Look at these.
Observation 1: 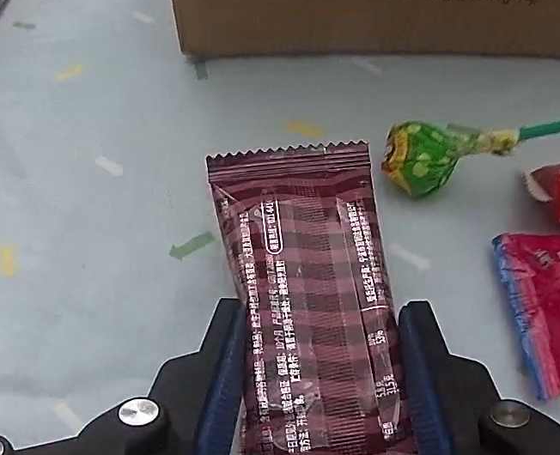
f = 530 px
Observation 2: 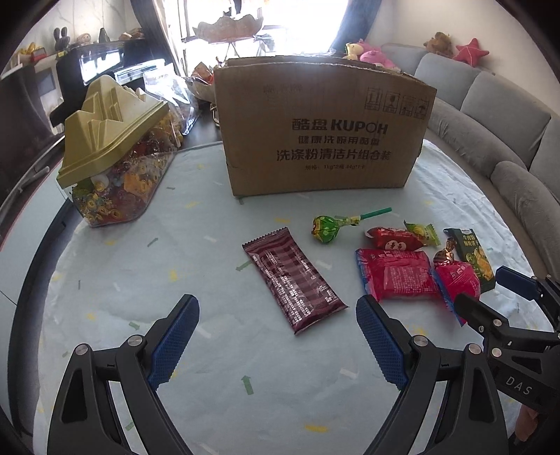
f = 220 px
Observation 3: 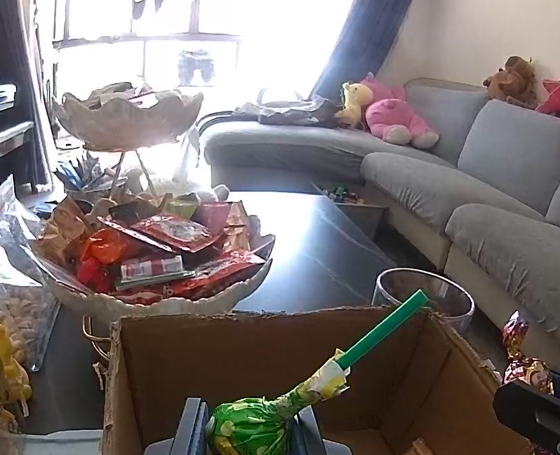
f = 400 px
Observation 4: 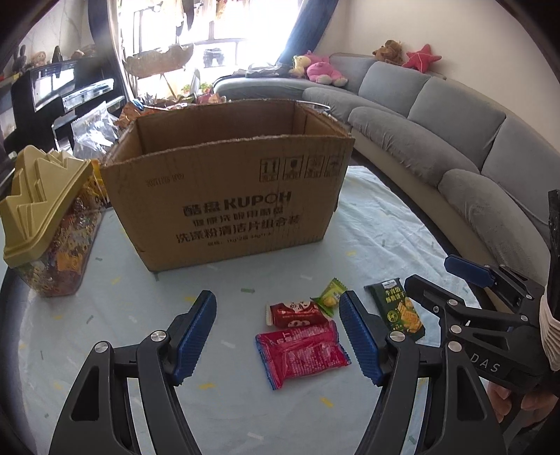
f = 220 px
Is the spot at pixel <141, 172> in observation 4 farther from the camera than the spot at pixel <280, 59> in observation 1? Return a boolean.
False
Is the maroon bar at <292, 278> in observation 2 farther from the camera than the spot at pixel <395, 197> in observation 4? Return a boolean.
False
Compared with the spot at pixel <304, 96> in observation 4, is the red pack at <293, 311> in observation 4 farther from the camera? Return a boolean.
False
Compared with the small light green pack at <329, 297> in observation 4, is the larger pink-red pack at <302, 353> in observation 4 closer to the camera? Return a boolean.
True
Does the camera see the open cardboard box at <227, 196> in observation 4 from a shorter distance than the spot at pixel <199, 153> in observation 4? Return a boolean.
False
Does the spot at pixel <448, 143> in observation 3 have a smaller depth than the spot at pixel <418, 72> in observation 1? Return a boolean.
False
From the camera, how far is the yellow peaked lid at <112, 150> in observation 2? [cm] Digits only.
16.3
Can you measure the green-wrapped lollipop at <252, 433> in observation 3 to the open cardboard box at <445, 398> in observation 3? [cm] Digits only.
21.7
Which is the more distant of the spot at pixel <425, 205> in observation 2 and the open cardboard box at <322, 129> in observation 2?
spot at pixel <425, 205> in observation 2
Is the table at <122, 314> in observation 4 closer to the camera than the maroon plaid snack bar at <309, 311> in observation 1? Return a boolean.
False
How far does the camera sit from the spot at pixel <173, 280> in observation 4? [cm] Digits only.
22.8
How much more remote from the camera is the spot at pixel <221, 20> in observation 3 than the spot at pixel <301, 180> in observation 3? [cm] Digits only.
172.6
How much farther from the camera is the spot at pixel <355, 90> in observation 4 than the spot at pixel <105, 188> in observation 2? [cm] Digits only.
143.7
